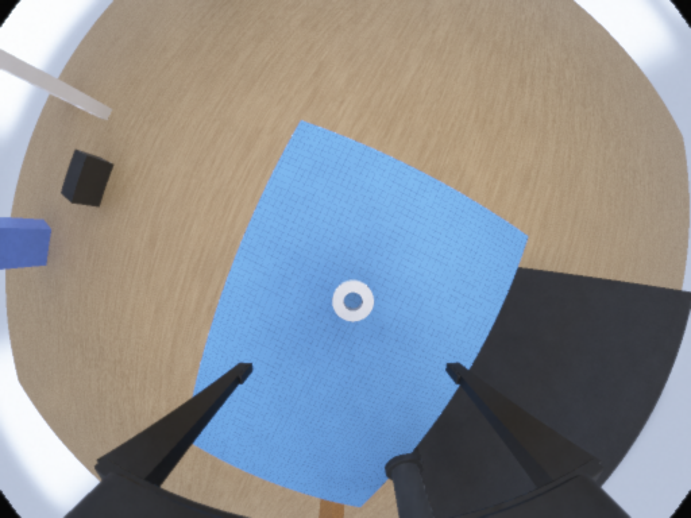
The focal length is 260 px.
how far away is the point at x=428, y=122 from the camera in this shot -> 1.25 metres.
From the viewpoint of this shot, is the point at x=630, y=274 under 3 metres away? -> Yes.
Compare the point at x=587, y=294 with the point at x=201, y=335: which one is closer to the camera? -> The point at x=587, y=294.
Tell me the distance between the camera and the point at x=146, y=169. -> 1.26 metres.
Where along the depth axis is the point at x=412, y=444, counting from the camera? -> 0.45 metres.
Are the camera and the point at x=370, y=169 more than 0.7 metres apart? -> No.
